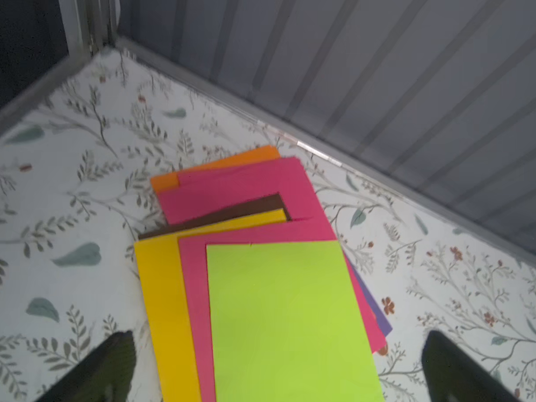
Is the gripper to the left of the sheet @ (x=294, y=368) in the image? Yep
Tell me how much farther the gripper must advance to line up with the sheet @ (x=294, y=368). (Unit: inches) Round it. 4 in
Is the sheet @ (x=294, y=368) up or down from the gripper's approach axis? Down
